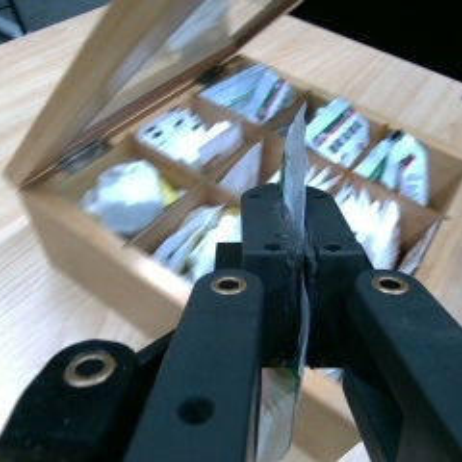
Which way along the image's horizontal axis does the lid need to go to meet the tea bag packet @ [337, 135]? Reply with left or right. Right
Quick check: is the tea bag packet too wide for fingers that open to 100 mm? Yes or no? No
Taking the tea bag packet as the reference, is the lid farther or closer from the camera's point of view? Closer
